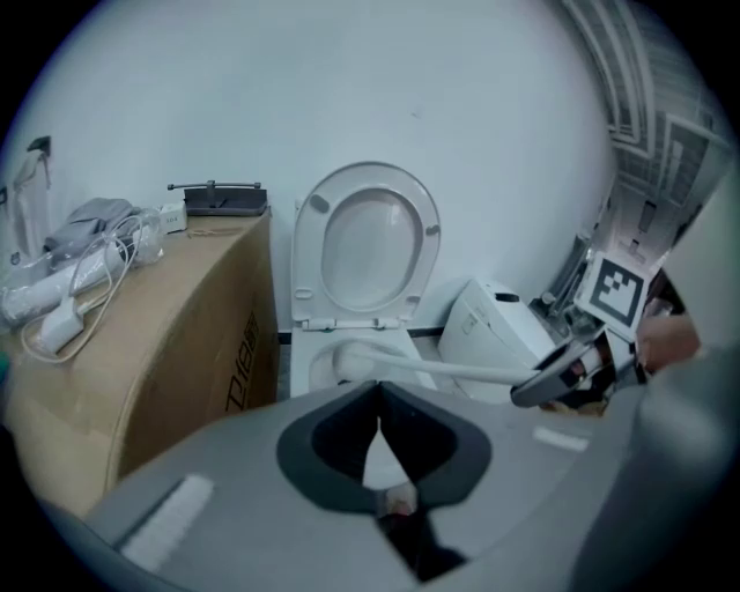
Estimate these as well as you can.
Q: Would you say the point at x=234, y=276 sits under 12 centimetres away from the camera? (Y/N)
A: N
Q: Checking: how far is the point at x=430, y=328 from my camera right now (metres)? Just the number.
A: 1.123
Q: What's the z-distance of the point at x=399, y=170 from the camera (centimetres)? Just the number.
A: 32.1
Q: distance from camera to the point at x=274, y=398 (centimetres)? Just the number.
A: 57.7
